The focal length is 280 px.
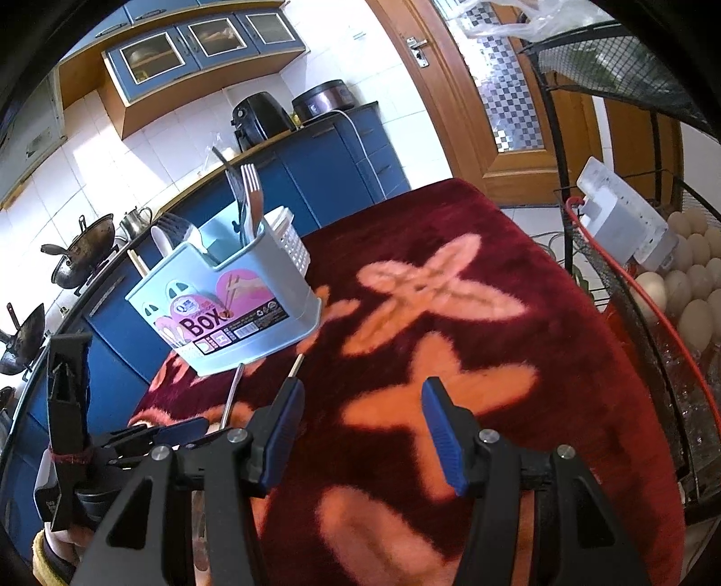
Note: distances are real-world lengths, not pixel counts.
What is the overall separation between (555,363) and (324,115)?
1.456m

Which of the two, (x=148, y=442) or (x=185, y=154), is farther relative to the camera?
(x=185, y=154)

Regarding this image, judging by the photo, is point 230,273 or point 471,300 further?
point 230,273

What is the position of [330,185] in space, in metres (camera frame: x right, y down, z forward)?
(-0.130, -0.545, 1.084)

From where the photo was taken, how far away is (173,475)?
0.056 metres

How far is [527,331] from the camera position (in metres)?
0.148

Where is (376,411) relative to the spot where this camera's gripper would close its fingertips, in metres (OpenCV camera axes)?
(0.008, 0.022, 0.027)

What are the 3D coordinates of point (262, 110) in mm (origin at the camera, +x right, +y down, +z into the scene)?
(-445, -911, 935)

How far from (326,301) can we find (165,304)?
0.575 ft

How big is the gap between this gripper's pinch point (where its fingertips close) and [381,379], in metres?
0.048

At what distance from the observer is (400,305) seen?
0.232 m

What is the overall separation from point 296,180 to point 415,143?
31.06 inches

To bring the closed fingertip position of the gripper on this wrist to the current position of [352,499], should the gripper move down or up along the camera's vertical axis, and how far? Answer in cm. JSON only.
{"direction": "down", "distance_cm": 6.0}

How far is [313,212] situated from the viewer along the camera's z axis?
1.036 m

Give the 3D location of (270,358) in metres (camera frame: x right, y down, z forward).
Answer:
(-0.089, 0.044, 0.258)

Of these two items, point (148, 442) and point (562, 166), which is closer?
point (148, 442)

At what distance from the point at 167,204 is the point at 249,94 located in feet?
3.669

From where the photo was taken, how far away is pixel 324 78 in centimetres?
119.6

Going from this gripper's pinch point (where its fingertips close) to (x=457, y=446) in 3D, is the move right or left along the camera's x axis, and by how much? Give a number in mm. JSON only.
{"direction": "right", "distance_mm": 28}

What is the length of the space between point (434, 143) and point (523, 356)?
150.0 centimetres

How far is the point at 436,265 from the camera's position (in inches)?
9.97

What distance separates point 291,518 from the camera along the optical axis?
4.81 inches

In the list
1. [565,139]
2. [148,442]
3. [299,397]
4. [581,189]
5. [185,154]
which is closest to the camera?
[299,397]

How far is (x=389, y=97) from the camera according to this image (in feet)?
3.800

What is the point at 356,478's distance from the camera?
0.128 meters

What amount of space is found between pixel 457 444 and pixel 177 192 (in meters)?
1.426

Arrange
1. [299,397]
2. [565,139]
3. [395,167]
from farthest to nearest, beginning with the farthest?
1. [395,167]
2. [565,139]
3. [299,397]
